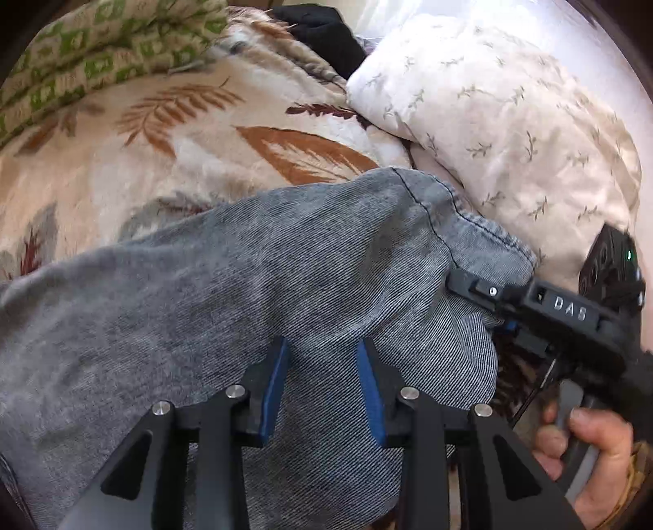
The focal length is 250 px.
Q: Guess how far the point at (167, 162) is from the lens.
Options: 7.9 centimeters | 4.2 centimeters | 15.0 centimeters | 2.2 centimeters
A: 15.0 centimeters
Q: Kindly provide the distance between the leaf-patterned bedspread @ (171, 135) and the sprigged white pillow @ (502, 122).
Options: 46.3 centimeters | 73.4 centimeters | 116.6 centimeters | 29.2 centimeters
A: 29.2 centimeters
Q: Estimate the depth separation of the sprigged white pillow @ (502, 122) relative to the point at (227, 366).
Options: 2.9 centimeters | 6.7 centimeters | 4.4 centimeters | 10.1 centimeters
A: 4.4 centimeters
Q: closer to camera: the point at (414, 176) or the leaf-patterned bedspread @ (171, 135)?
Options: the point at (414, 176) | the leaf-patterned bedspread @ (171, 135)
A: the leaf-patterned bedspread @ (171, 135)
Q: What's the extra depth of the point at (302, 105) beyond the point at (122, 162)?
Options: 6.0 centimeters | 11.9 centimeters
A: 11.9 centimeters
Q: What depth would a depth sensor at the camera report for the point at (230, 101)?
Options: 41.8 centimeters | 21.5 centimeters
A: 21.5 centimeters
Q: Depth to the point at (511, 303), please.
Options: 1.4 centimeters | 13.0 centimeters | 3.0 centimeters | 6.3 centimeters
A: 13.0 centimeters
